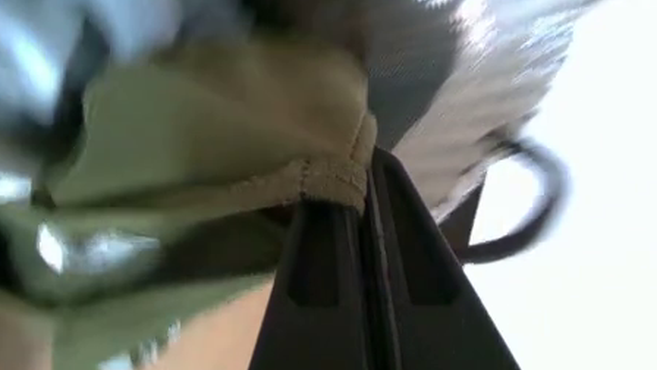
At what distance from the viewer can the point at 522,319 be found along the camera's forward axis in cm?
74.4

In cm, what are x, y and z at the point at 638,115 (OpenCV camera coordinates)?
(44.6, -10.0, 68.8)

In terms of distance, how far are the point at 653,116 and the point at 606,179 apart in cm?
10.5

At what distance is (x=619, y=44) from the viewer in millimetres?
737

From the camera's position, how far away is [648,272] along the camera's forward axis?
0.622 m

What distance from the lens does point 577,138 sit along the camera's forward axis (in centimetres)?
75.3

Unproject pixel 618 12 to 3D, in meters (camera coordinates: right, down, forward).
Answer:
(0.453, -0.269, 0.745)

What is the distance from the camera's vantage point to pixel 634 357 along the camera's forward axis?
0.612 metres

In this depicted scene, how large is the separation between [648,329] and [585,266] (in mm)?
112

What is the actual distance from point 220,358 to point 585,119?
2.185ft

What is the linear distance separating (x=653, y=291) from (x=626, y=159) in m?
0.187

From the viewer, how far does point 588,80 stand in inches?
29.96

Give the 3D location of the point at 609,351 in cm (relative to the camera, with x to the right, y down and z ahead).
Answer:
(37.3, 22.1, 63.7)

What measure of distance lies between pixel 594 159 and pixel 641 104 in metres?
0.097

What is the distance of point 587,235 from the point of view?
701mm

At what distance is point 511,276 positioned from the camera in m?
0.774

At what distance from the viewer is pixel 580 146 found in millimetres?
750
